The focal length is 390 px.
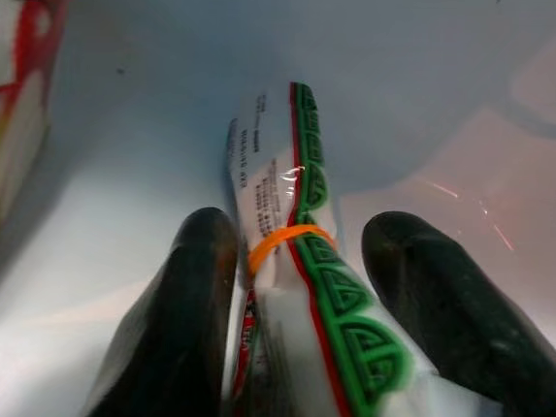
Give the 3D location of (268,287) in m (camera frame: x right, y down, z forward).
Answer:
(-0.002, 0.016, 0.079)

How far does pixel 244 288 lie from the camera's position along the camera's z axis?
9.3 cm

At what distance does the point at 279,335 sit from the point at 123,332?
2.6 centimetres

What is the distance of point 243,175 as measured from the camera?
0.361 feet

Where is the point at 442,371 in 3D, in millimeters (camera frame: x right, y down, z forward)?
(28, 28, 67)

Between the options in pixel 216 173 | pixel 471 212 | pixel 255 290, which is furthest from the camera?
pixel 471 212

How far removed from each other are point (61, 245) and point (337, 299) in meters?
0.070

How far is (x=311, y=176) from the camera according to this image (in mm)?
100

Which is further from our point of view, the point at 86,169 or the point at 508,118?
the point at 508,118

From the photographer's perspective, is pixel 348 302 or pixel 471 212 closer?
pixel 348 302

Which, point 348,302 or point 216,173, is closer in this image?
point 348,302

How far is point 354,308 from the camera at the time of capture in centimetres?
6.3

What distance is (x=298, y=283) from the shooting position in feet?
0.237

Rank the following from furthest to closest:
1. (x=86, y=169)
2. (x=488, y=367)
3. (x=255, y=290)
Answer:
(x=86, y=169)
(x=255, y=290)
(x=488, y=367)

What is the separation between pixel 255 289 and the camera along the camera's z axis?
3.23 inches

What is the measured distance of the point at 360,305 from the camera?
0.063m

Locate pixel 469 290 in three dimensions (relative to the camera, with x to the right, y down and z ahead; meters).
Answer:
(0.031, 0.013, 0.064)

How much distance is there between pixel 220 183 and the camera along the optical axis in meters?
0.126

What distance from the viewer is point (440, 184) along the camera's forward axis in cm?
17.8

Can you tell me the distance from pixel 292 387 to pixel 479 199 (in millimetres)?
154

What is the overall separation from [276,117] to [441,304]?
71 millimetres

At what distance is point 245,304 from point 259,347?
1.3 centimetres
